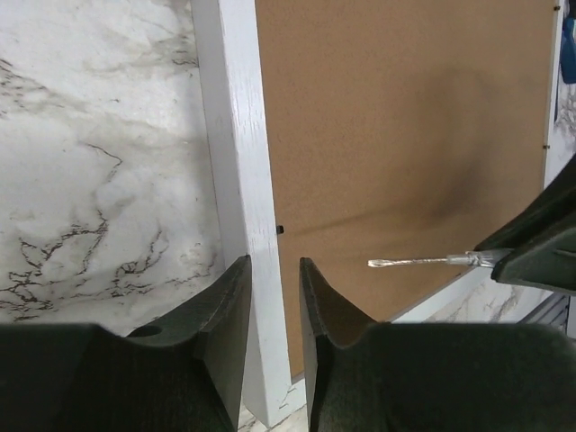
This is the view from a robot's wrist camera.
**Question:** Depth of the surface at <204, 88> from the viewer?
A) 330 mm
B) 166 mm
**Answer:** B

**Question:** Which one is farther, camera-wise: the surface at <490, 132> or the surface at <193, 248>?
A) the surface at <490, 132>
B) the surface at <193, 248>
**Answer:** A

**Question:** Is the surface at <122, 332> located more distant from the camera compared to the surface at <54, 243>?
A) Yes
B) No
**Answer:** A

**Question:** Camera distance of the surface at <253, 130>?
A) 160 mm
B) 79 mm
**Answer:** A

